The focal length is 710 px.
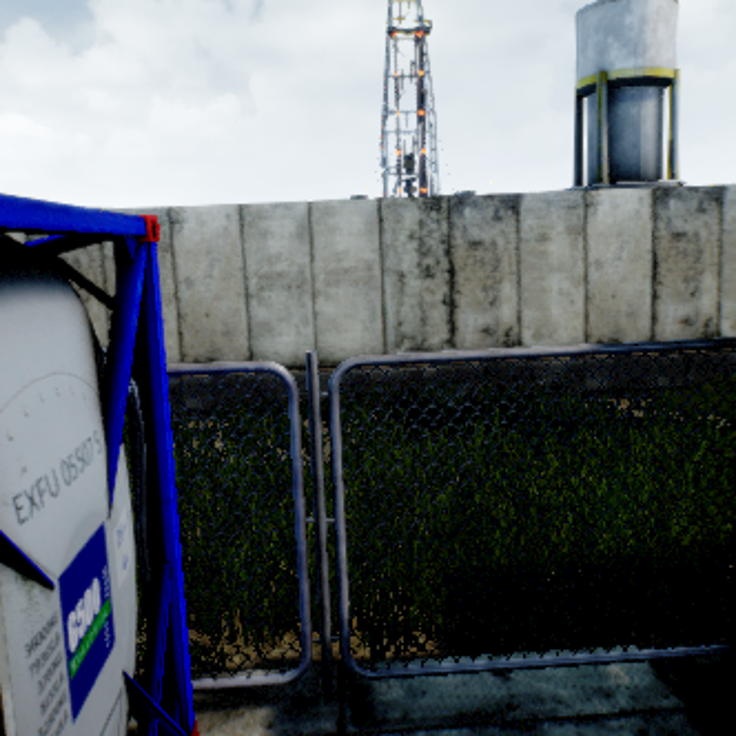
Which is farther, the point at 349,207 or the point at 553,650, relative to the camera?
the point at 349,207

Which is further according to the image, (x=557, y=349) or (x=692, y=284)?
(x=692, y=284)

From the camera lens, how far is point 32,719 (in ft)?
6.65

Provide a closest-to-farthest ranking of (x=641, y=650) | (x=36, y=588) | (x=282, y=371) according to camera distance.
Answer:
(x=36, y=588) < (x=282, y=371) < (x=641, y=650)

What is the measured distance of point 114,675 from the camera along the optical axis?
9.00 ft

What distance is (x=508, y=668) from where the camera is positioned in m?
4.55

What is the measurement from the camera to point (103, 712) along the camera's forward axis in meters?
2.60

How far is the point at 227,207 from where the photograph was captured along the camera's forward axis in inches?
480

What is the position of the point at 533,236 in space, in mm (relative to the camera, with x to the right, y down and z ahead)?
(2947, -2385, 12626)

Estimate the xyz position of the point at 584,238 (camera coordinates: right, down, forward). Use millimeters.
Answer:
(3873, -2356, 12699)

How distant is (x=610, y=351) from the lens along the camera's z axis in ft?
13.9

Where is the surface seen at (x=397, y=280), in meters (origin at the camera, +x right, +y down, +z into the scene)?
(0.54, -1.59, 12.61)

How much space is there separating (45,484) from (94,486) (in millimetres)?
400

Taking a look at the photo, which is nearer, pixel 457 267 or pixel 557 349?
pixel 557 349

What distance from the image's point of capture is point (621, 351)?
4246 millimetres

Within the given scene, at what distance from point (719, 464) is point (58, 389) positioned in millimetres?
7931

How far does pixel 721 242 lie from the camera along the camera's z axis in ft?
42.2

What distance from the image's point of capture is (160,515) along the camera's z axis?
384 cm

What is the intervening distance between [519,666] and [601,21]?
31049 millimetres

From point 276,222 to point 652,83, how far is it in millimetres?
23967

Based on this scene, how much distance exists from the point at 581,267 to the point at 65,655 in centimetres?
1189

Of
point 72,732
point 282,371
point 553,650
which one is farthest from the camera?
point 553,650

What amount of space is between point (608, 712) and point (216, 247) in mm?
9874
